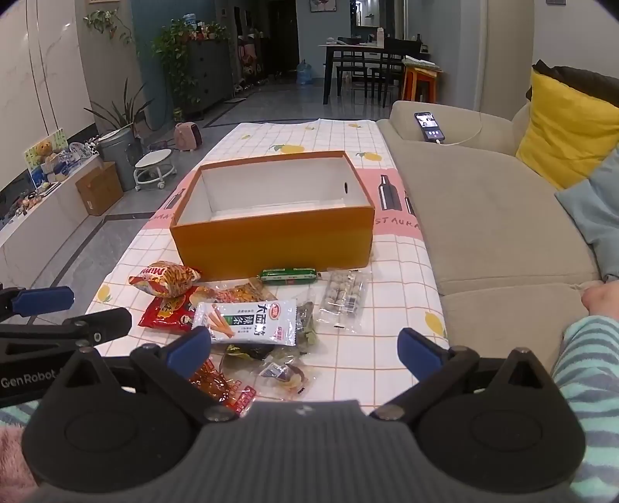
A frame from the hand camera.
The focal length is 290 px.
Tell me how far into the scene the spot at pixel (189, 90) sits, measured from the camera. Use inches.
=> 101.4 in
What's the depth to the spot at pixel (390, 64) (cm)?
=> 279.8 cm
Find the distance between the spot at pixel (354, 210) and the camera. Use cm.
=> 38.8 cm
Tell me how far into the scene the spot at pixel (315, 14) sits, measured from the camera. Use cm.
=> 358.1 cm
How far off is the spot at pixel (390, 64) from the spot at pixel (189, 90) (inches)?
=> 92.5 in
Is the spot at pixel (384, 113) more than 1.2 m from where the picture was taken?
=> Yes
